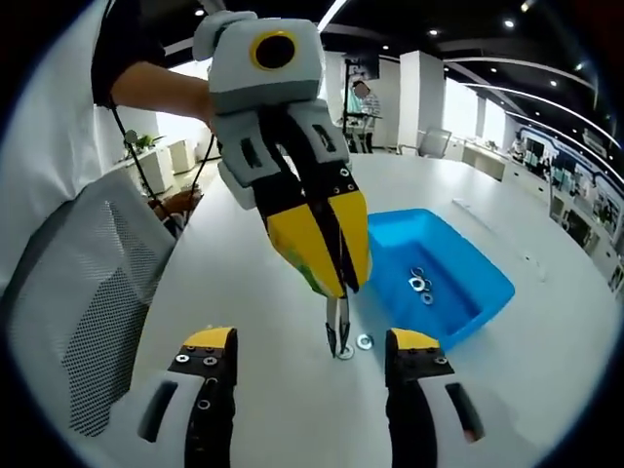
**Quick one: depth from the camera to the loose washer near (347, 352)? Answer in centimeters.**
Roughly 15.0 cm

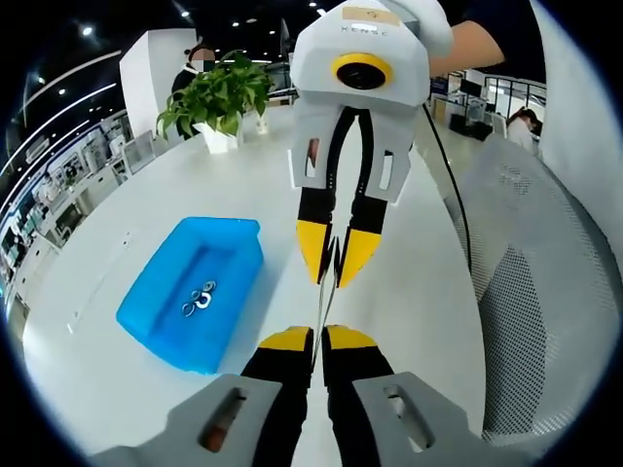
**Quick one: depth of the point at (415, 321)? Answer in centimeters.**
Roughly 16.9 cm

